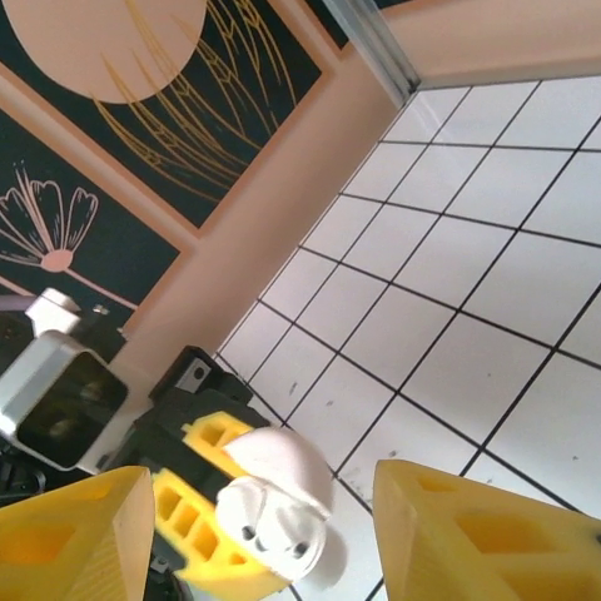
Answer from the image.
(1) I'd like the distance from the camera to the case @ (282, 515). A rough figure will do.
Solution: ~15 cm
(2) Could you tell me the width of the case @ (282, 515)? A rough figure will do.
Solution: ~4 cm
